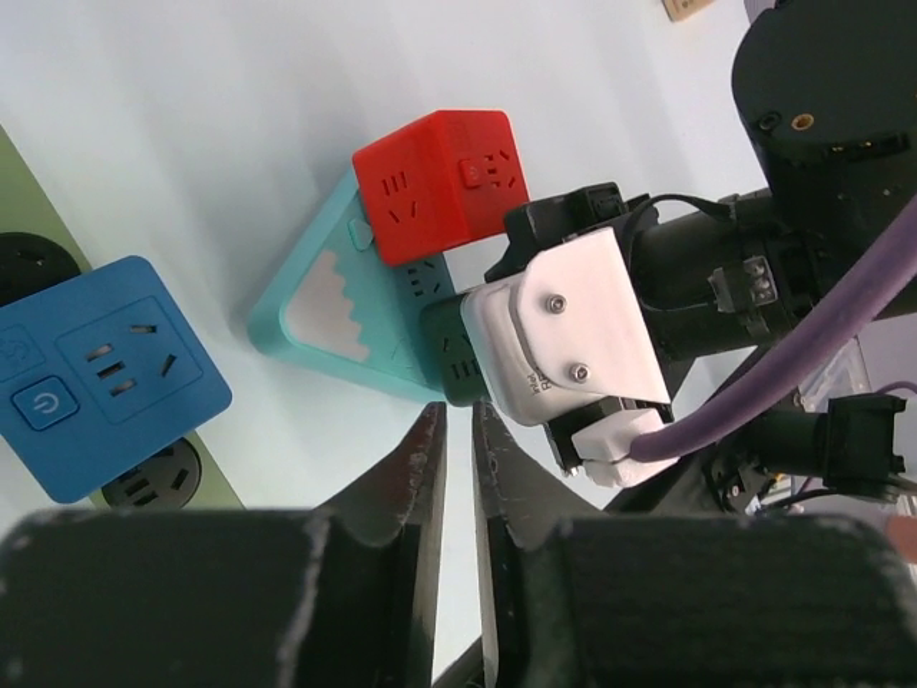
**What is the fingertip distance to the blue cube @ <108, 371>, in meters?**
0.112 m

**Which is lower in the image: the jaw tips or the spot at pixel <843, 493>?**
the spot at pixel <843, 493>

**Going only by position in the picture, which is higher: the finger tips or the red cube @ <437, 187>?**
the red cube @ <437, 187>

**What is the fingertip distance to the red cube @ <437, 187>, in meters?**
0.133 m

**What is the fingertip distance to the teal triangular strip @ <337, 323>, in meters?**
0.141 m

